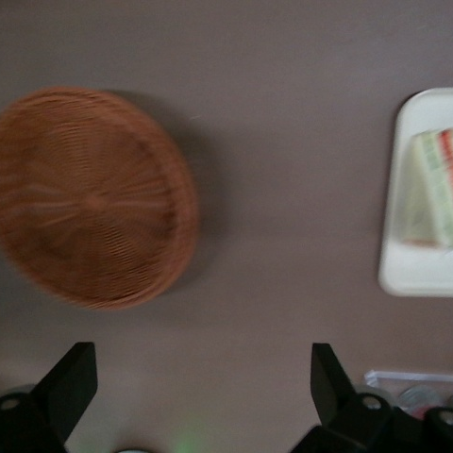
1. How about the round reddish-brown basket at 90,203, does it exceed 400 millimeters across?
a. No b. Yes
a
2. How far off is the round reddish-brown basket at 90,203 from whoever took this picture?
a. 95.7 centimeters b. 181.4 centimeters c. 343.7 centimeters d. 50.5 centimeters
d
